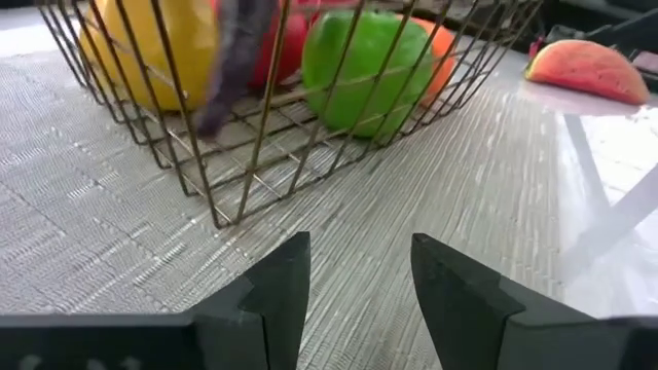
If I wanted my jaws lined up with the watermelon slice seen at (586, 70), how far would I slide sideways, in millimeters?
Something like 253 mm to the right.
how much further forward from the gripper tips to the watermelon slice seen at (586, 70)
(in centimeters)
Still 26.8 cm.
